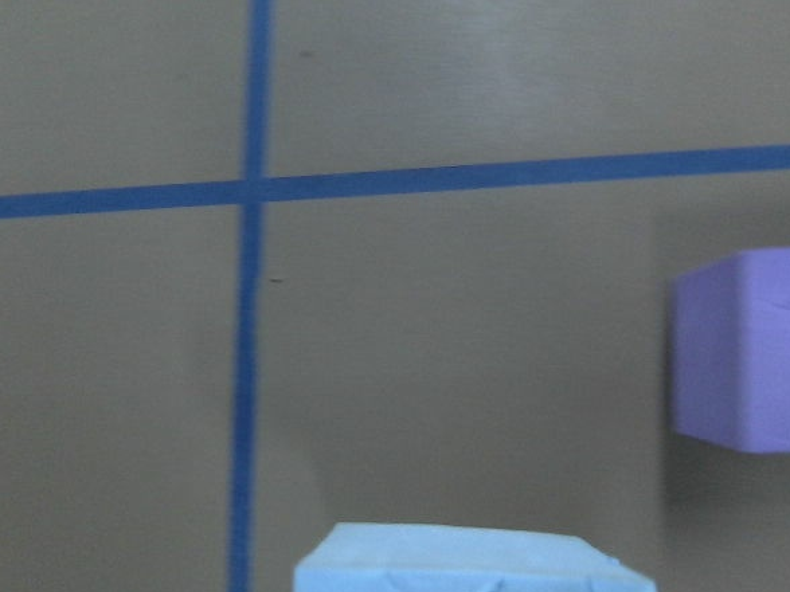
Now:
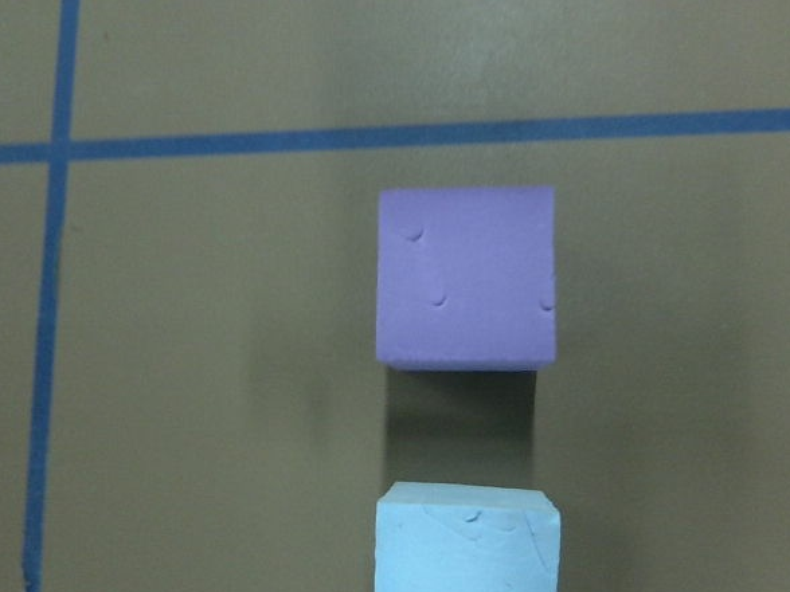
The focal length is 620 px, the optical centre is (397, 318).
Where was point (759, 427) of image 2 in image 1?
out of view
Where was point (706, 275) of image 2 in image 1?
out of view
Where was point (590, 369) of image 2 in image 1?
out of view
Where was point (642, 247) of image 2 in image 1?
out of view
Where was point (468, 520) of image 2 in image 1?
moved
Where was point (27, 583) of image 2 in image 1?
out of view
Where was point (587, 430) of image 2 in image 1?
out of view
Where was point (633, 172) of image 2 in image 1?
out of view
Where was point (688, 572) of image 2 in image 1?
out of view
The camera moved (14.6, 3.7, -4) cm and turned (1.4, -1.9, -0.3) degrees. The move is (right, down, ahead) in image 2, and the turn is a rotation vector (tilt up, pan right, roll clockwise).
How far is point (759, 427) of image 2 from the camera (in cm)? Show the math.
In image 1: out of view, so can't triangulate
Depth ≈ 25.0 cm
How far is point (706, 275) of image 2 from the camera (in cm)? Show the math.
In image 1: out of view, so can't triangulate
Depth ≈ 25.8 cm
